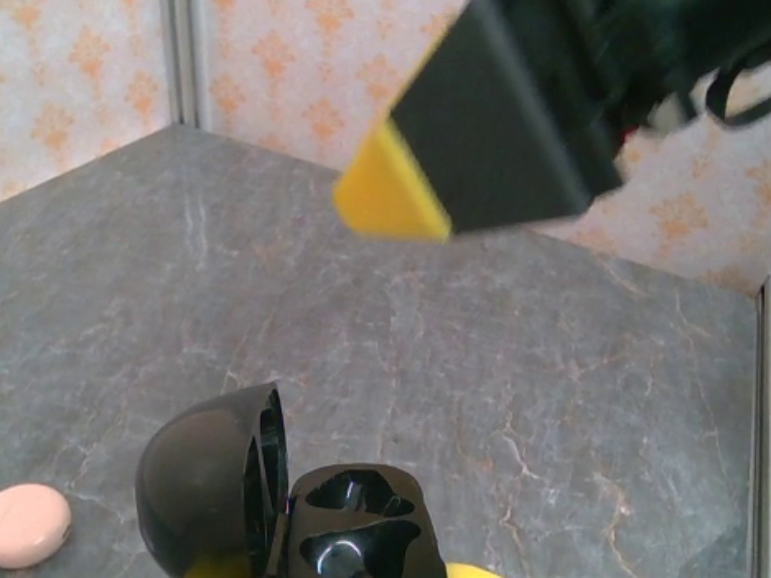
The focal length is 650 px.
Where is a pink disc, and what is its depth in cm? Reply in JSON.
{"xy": [22, 526], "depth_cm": 34.6}
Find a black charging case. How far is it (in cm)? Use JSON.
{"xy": [343, 545], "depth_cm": 8.1}
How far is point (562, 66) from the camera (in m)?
0.156
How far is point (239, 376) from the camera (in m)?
0.479
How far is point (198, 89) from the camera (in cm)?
83.8
